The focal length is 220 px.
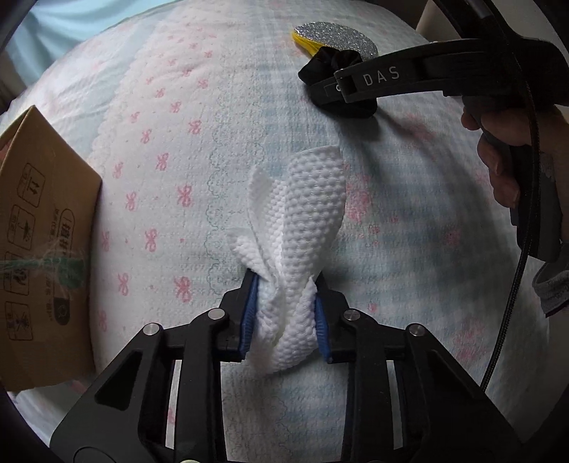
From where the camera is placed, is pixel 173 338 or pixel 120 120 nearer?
pixel 173 338

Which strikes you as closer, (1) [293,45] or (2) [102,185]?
(2) [102,185]

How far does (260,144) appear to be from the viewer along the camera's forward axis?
0.147 metres

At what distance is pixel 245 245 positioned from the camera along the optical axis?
0.360ft

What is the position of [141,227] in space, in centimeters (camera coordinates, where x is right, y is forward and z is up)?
(-9.3, 11.9, -0.5)

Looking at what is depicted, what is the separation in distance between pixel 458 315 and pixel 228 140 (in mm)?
217

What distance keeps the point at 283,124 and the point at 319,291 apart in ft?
0.392

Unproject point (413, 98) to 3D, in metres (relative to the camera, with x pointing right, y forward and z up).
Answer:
(0.141, 0.181, 0.132)

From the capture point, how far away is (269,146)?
5.75 inches

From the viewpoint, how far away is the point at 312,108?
0.531 feet

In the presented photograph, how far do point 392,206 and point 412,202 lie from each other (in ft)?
0.063

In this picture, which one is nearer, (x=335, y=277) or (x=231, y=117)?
(x=335, y=277)

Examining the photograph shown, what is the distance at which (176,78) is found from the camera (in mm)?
172

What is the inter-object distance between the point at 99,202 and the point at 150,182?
50 mm

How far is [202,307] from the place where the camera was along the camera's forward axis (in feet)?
0.357

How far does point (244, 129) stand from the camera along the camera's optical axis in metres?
0.150

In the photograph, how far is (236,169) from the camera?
13.9cm

